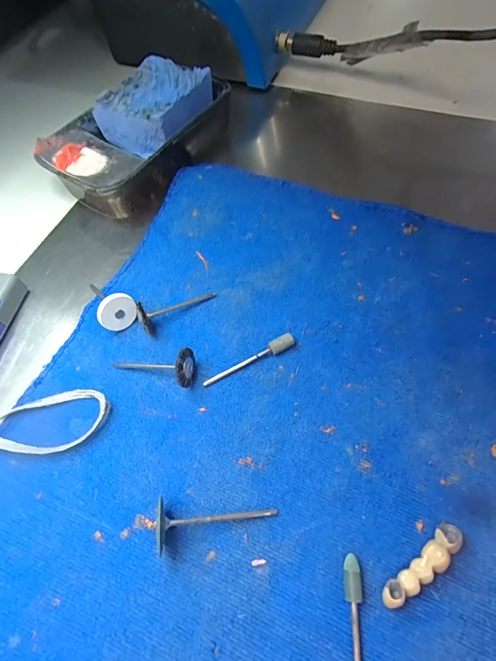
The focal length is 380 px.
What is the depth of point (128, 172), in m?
0.234
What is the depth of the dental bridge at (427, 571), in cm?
13.8
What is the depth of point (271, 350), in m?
0.180
